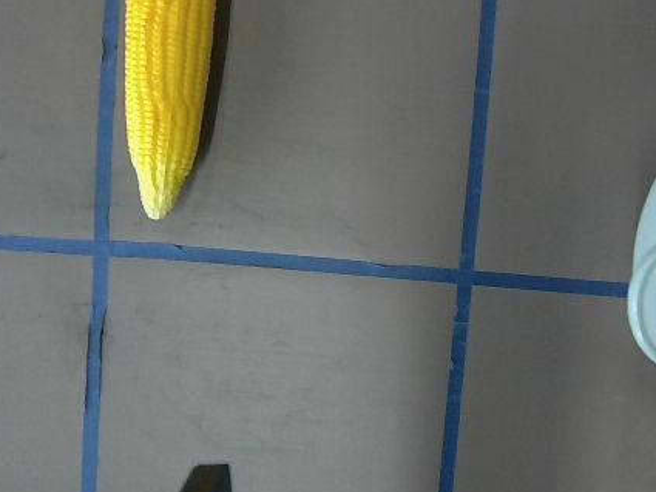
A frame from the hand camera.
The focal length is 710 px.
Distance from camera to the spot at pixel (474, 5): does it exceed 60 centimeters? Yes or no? No.
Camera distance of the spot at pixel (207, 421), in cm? 49
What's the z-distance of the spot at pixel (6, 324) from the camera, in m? 0.50
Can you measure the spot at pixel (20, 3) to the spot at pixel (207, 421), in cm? 30
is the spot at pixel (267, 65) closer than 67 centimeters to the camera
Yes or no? Yes.
